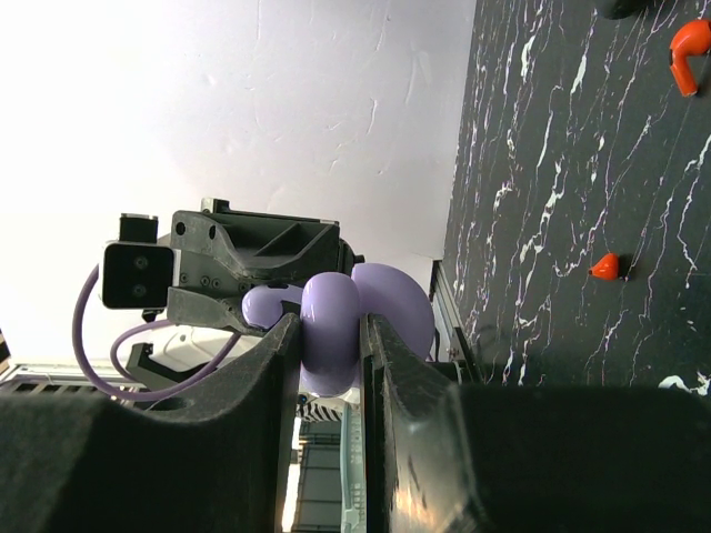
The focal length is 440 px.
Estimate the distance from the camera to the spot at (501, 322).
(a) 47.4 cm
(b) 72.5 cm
(a)
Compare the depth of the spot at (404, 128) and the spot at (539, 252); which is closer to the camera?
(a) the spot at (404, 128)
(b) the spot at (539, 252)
(b)
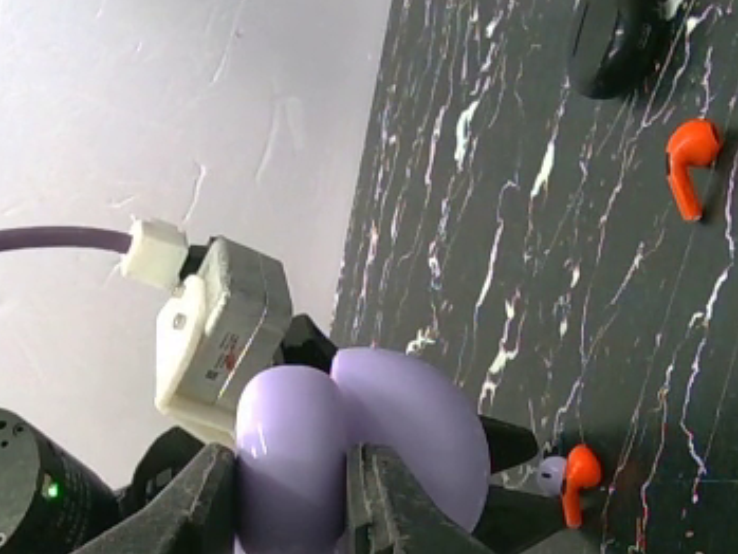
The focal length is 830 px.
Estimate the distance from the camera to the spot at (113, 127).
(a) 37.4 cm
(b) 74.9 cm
(b)
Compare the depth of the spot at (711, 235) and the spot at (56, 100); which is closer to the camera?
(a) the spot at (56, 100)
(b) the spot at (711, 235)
(b)
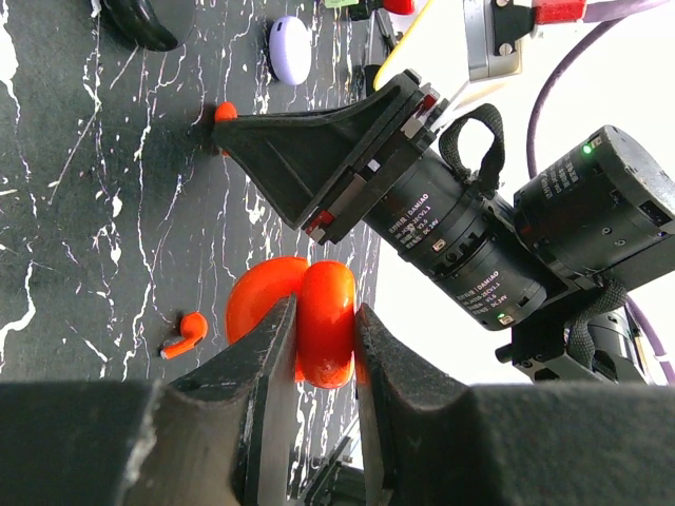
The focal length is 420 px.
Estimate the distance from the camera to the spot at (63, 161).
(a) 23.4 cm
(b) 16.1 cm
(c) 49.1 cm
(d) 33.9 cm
(b)
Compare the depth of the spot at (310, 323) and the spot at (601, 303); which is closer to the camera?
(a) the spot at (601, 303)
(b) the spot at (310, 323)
(b)
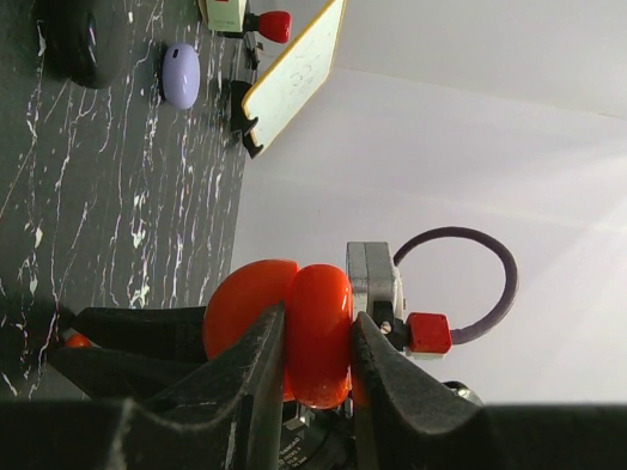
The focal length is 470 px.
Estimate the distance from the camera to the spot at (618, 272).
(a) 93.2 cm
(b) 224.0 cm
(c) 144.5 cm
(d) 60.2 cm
(a)
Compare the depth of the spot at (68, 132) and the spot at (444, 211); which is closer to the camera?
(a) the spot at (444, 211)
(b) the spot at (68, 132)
(b)
